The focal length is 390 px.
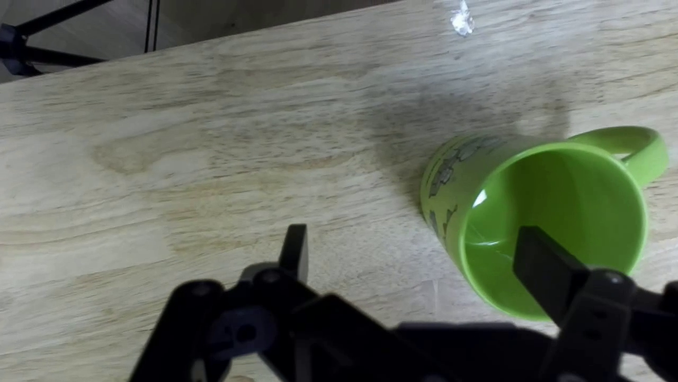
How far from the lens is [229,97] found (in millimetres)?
255

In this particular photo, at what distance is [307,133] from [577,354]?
0.685ft

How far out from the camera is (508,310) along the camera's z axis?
18.3 centimetres

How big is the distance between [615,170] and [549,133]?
9.6 cm

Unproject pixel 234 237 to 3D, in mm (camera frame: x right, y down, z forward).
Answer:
(-76, 32, 276)

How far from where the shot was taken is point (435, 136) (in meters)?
0.260

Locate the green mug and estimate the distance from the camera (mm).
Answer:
(564, 197), 226 mm

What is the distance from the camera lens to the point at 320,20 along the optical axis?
245mm

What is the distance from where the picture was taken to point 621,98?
0.834 feet

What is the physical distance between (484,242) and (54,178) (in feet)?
0.985

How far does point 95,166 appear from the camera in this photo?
0.266m

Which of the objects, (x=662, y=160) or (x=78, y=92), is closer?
(x=662, y=160)

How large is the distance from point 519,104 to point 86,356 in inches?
14.36

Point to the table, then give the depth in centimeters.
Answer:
(239,175), 26.7 centimeters

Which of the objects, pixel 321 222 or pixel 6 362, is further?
pixel 6 362

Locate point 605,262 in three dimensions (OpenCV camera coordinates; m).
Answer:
(0.130, 0.034, 0.191)

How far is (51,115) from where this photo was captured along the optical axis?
258 mm

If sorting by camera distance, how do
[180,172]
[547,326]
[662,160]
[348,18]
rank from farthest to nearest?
[547,326]
[180,172]
[348,18]
[662,160]

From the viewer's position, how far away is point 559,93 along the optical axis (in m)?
0.254
